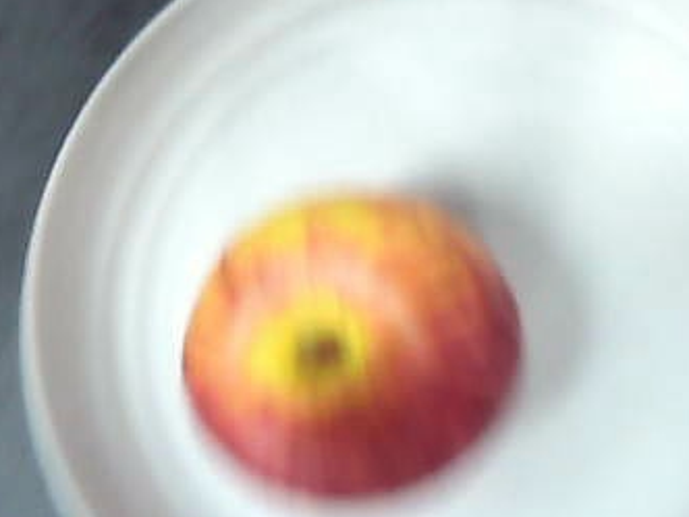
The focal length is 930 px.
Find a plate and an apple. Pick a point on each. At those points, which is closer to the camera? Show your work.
Plate: pixel (515, 59), depth: about 23.2 cm
Apple: pixel (353, 335), depth: about 17.7 cm
Comparison: 17.7 < 23.2
Closer to the camera: apple
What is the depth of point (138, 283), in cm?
24.0
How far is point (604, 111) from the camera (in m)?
0.230
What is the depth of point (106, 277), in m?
0.237
